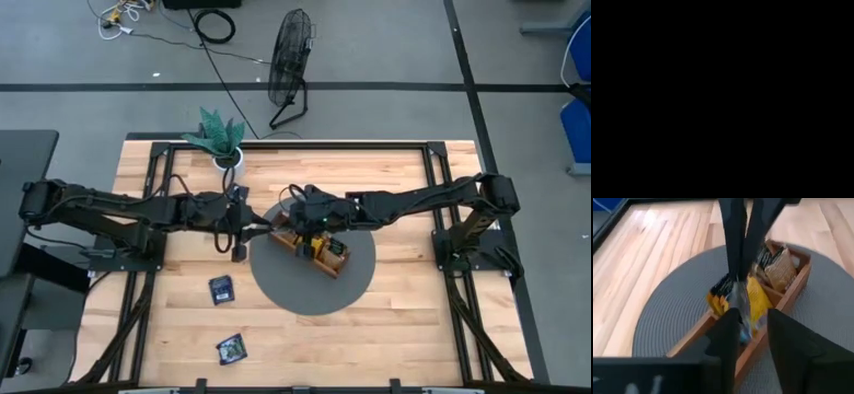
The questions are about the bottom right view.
Does the ray from the fingers go within 43 mm of the tray at (793, 284)? Answer: No.
How much does the wrist need to advance for the fingertips to be even with the tray at (793, 284)? Reply in plain English. Answer: 176 mm ahead.
